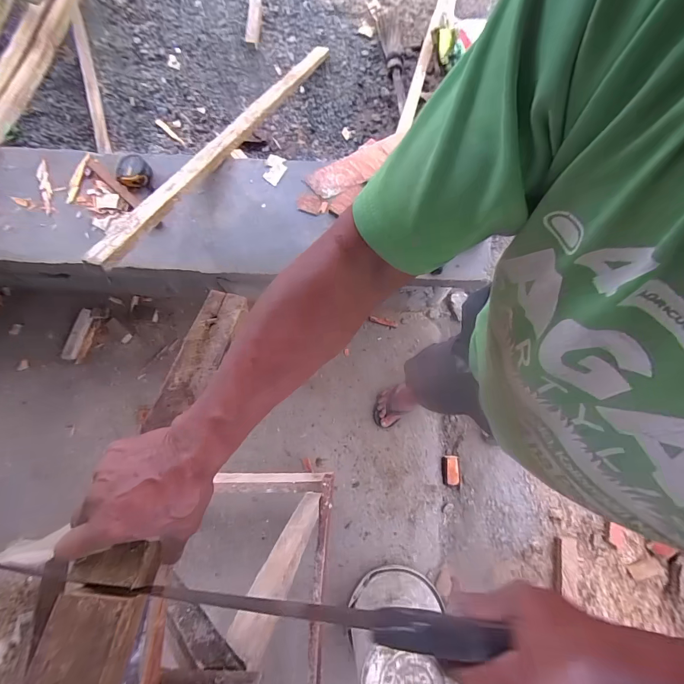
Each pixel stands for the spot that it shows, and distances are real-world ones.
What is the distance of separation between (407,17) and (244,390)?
6.275 feet

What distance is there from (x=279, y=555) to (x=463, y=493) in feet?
2.663

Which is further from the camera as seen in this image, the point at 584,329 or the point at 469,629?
the point at 469,629

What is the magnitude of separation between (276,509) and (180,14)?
1.994 metres

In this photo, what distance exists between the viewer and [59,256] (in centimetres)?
90.7

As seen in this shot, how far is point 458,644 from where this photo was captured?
0.816 feet

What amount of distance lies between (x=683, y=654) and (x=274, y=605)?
298mm

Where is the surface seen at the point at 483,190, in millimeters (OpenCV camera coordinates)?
(81, -87, 196)

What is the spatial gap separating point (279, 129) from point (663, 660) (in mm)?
1674

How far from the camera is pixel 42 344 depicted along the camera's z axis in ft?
4.522

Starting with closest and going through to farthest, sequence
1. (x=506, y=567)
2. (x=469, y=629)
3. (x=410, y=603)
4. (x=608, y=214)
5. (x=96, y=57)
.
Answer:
(x=608, y=214)
(x=469, y=629)
(x=410, y=603)
(x=506, y=567)
(x=96, y=57)

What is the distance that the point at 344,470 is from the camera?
1225mm

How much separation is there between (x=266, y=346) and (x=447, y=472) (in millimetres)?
1171

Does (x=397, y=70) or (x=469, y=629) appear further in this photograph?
(x=397, y=70)

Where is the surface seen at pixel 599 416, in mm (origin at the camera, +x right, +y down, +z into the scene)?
(182, 53, 242)

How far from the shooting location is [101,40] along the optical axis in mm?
1372

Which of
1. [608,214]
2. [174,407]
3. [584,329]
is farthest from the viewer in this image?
[174,407]

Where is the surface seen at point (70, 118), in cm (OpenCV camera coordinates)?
(-107.9, -89.0, 136.7)

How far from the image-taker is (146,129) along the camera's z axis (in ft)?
4.529

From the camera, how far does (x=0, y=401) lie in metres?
1.295

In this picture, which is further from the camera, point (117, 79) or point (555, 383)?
point (117, 79)

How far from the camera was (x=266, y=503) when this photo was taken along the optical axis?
47.07 inches

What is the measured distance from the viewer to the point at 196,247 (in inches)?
35.13
